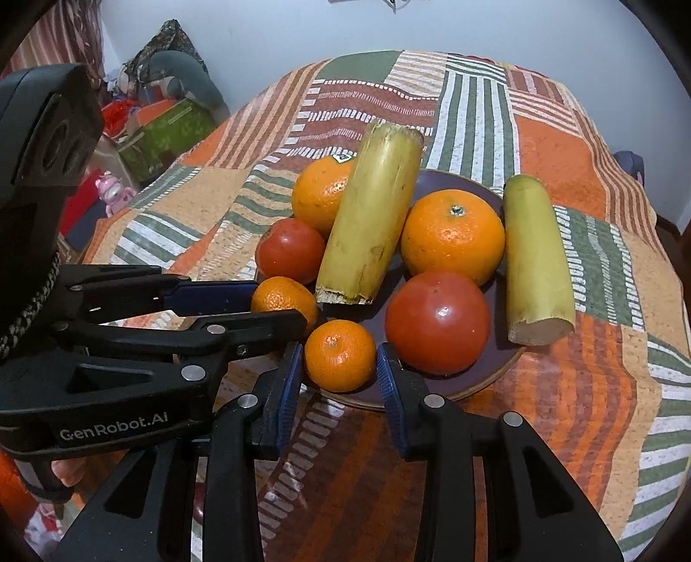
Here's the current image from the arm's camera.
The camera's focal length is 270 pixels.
**Hooking the striped patchwork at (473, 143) and towing it leftward across the picture would take it which way, away from the centre or toward the centre?**
toward the centre

**If they were matching objects, which would take up more pixels in this wrist-camera shot, the striped patchwork or the red tomato at (437, 317)?**
the red tomato

**Laying a cloth over one half of the frame, right or left, which half leaves the striped patchwork covered?**
right

**Printing this photo line by line beginning at the top, would the red tomato at (437, 317) start printing earlier than the striped patchwork?**
no

**If a grayscale depth render shows close things white and distant things black, which would be blacker, the red tomato at (437, 317) or the striped patchwork?**
the striped patchwork

